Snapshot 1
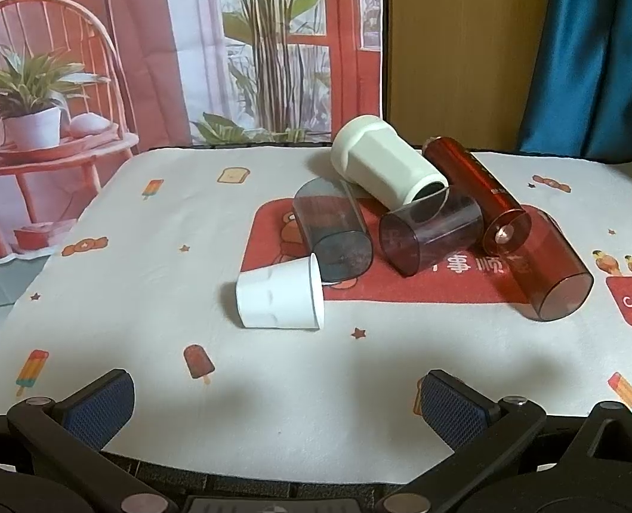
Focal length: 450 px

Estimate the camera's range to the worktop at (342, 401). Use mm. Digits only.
318

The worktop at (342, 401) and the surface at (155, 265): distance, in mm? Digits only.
242

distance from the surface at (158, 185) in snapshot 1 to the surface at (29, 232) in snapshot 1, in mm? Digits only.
529

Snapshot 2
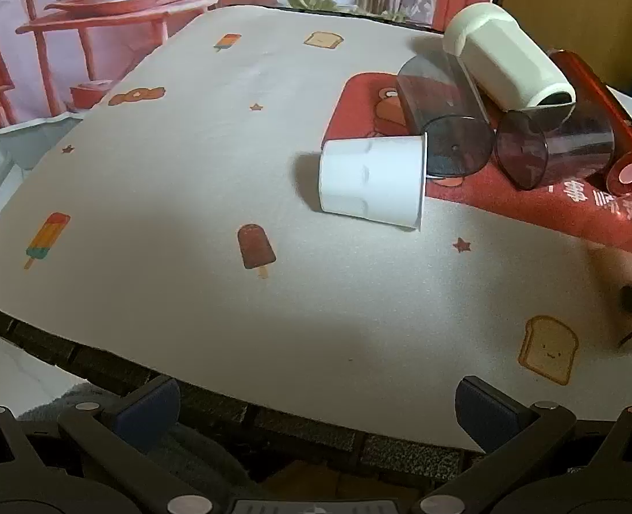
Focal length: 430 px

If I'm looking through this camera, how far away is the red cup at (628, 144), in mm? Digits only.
281

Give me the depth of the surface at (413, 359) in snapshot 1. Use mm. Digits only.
347

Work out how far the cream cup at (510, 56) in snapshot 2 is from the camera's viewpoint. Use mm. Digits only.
327

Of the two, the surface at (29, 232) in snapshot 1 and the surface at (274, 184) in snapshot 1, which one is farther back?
surface at (29, 232) in snapshot 1

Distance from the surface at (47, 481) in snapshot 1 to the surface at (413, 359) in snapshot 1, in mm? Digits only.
319

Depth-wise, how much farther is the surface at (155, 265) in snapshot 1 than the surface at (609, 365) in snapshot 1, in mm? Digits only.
110

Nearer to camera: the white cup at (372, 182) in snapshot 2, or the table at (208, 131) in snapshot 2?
white cup

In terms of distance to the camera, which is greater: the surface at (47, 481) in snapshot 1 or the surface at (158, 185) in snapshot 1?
surface at (158, 185) in snapshot 1

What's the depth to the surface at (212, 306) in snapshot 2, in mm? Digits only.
241

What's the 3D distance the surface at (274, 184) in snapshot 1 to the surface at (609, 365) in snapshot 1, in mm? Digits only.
436

